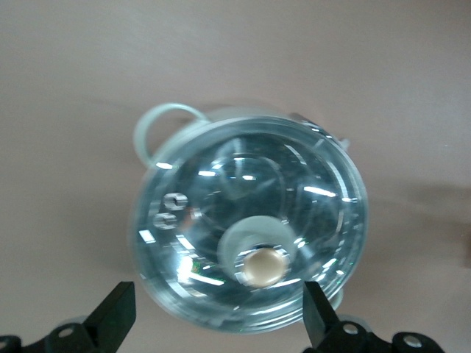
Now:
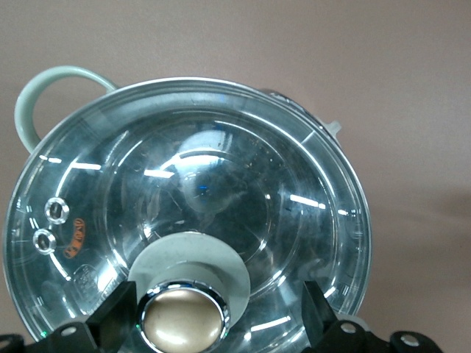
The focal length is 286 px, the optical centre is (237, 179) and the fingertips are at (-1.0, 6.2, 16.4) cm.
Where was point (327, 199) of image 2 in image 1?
[336, 191]
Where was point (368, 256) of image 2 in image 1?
[364, 231]
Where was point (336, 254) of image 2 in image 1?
[341, 229]
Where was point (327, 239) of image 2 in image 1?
[334, 218]
